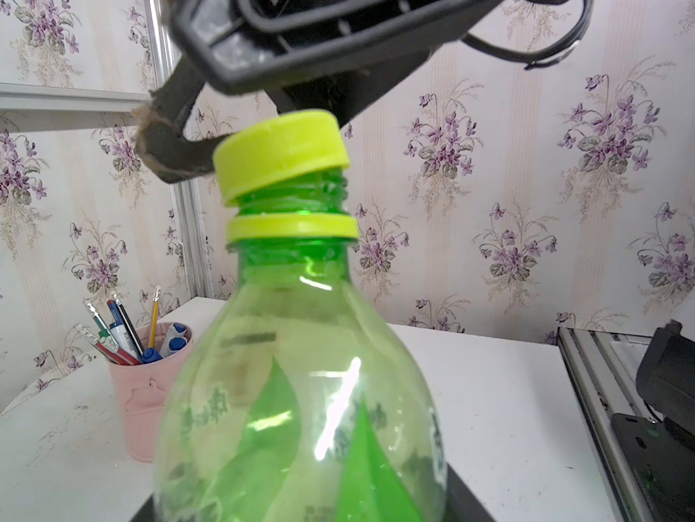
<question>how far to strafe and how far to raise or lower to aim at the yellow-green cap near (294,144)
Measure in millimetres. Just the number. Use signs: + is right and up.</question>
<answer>-4, +75</answer>
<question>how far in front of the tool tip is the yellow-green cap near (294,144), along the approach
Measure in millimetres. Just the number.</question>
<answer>13</answer>
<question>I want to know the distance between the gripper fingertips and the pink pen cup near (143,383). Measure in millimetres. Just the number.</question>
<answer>338</answer>
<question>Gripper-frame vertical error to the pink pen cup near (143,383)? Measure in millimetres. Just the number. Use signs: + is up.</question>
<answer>-183</answer>
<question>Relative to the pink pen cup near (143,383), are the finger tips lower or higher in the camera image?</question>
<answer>lower</answer>
